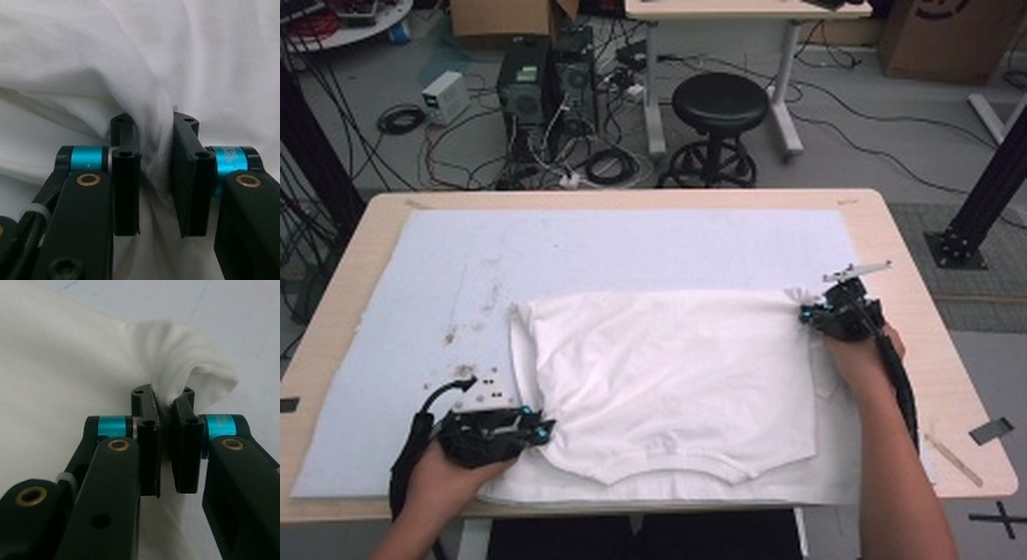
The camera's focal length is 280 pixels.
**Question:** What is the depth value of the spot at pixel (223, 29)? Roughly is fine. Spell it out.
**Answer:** seven inches

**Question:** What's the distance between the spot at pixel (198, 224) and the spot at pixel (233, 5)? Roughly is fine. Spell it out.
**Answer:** six inches

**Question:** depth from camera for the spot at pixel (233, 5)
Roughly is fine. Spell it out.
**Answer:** seven inches

